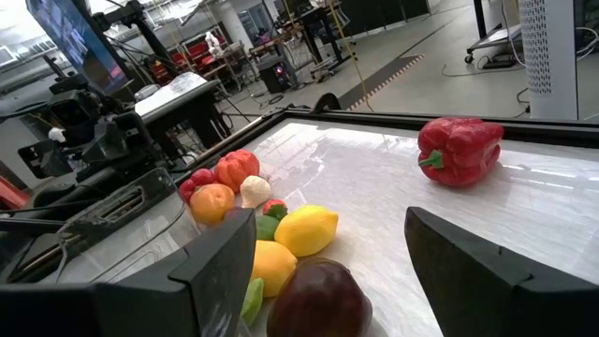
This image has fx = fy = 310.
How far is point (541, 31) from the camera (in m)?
1.226
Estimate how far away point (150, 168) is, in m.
0.653
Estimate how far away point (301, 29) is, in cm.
488.6
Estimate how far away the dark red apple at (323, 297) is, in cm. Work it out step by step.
Physical size ≈ 6.1 cm
Endpoints: (278, 297), (366, 297)
Size in pixels = 366 - 278 = 88 px
Distance = focal length × physical size / size in pixels = 310 × 6.1 / 88 = 21.5 cm
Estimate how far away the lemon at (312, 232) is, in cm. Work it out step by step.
Physical size ≈ 5.1 cm
Endpoints: (289, 214), (327, 243)
Size in pixels = √((327 - 289)² + (243 - 214)²) = 48 px
Distance = focal length × physical size / size in pixels = 310 × 5.1 / 48 = 32.9 cm
